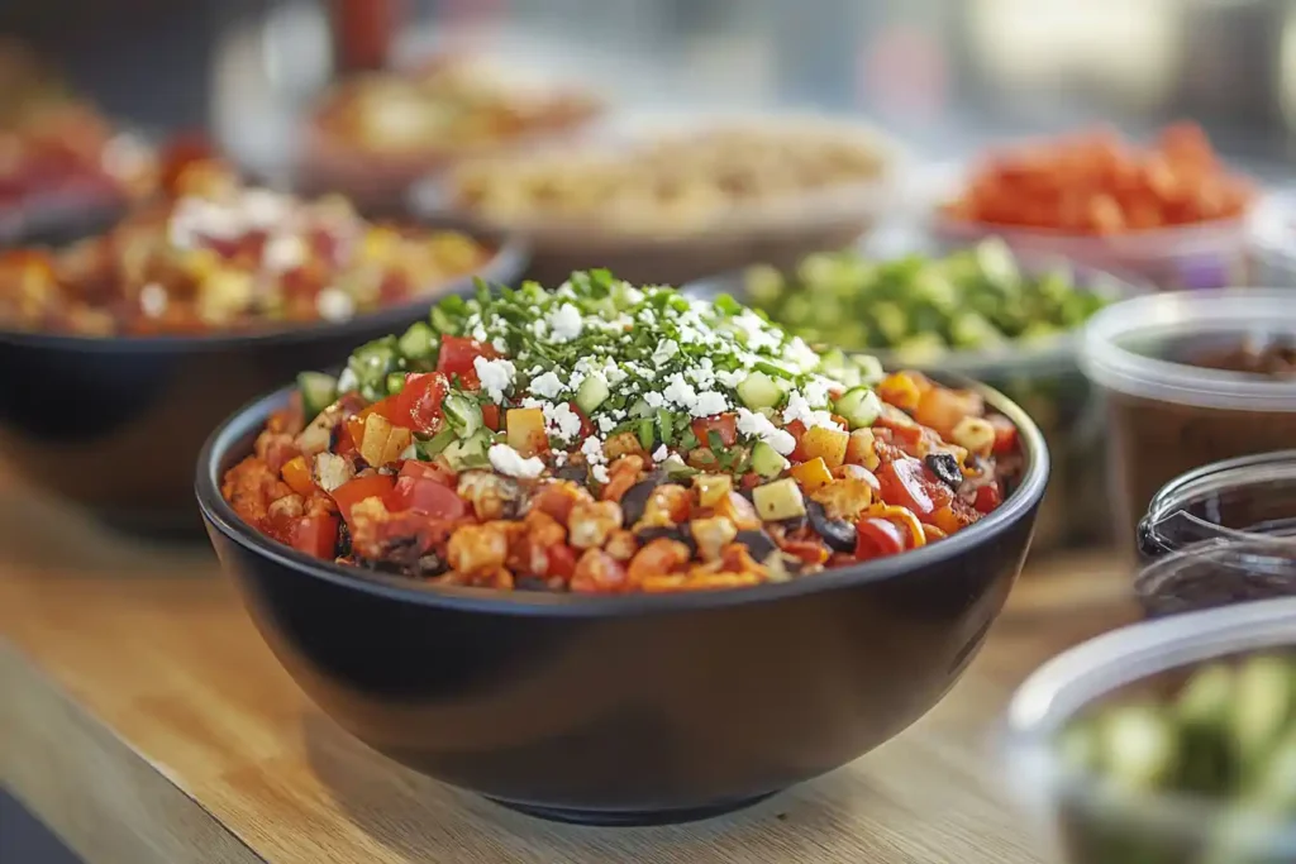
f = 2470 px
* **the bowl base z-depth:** 554 mm
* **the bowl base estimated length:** 64 mm
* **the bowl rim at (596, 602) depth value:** 497 mm
